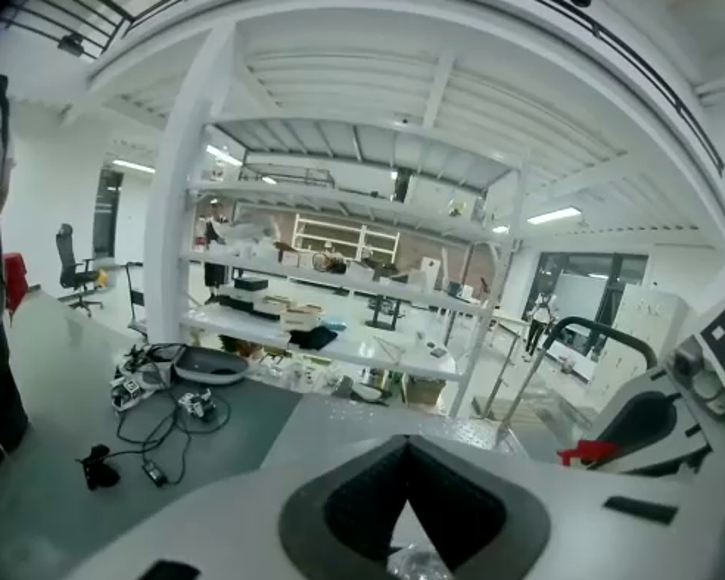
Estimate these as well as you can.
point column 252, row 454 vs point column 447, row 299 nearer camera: point column 252, row 454
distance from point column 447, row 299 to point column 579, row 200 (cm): 337.2
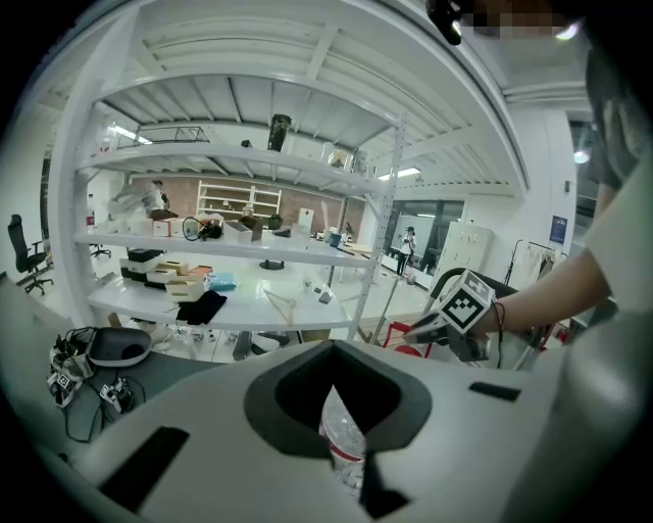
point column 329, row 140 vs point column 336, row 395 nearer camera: point column 336, row 395
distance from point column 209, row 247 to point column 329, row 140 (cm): 119.1
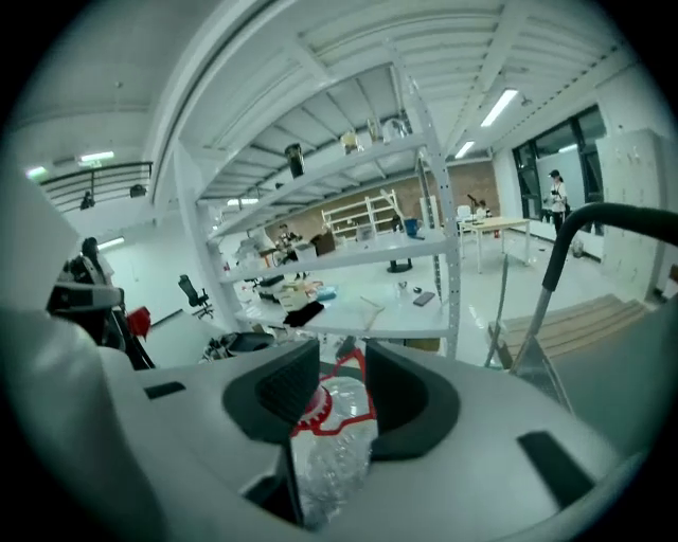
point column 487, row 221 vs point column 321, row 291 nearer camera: point column 321, row 291
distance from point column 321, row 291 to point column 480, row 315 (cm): 171.1
